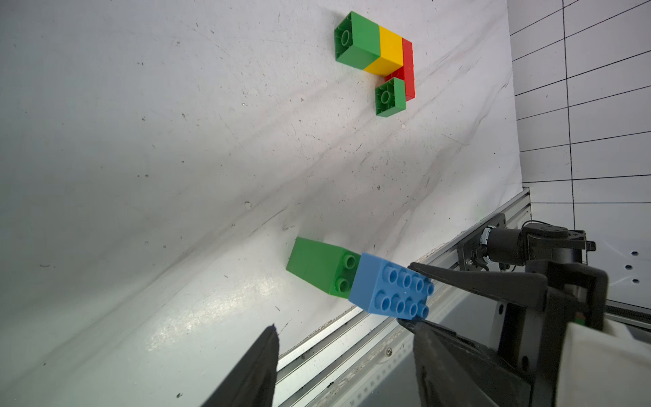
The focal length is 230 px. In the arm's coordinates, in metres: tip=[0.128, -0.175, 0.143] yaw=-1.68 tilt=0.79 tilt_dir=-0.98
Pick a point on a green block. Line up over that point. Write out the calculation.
Green block: pixel (358, 31)
Where the gripper would land: (336, 334)
Error right in the image ≈ 0.098 m
Error up in the image ≈ 0.214 m
Image right, in the arm's axes = (cos(yaw), sin(yaw)) = (cos(-1.68), sin(-1.68)) = (-0.109, -0.994)
Image up, in the arm's axes = (-sin(yaw), cos(yaw)) = (0.994, -0.109)
Move = error right × image right + error up × image up = 0.098 × (-0.109, -0.994) + 0.214 × (0.994, -0.109) = (0.202, -0.121) m
Target = tip + move = (0.128, -0.175) + (0.202, -0.121) = (0.330, -0.296) m
Length of the move = √(0.202² + (-0.121)²) = 0.235 m
Lined up before the move (within 0.02 m)? 0.235 ≥ 0.02, so no
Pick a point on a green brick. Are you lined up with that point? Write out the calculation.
Green brick: pixel (390, 92)
Where the gripper would land: (336, 334)
Error right in the image ≈ 0.158 m
Error up in the image ≈ 0.177 m
Image right, in the arm's axes = (cos(yaw), sin(yaw)) = (cos(-1.68), sin(-1.68)) = (-0.109, -0.994)
Image up, in the arm's axes = (-sin(yaw), cos(yaw)) = (0.994, -0.109)
Move = error right × image right + error up × image up = 0.158 × (-0.109, -0.994) + 0.177 × (0.994, -0.109) = (0.159, -0.176) m
Target = tip + move = (0.128, -0.175) + (0.159, -0.176) = (0.287, -0.351) m
Length of the move = √(0.159² + (-0.176)²) = 0.237 m
Lined up (within 0.02 m)? 0.237 ≥ 0.02, so no
